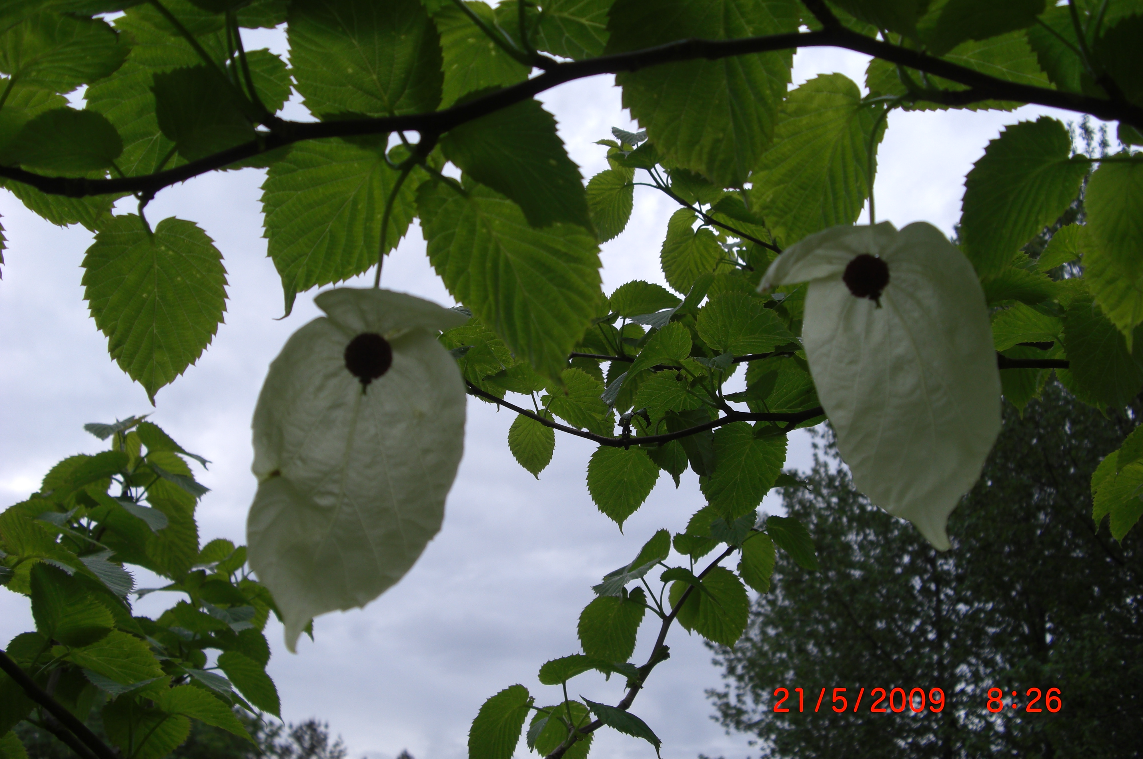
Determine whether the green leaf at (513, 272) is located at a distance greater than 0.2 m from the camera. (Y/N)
Y
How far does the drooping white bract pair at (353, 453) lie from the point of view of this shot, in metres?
Approx. 0.296 m
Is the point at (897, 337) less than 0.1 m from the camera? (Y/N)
N
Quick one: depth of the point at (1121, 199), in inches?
Approx. 15.2 in
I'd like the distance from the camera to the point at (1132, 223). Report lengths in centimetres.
Approx. 39.3 cm
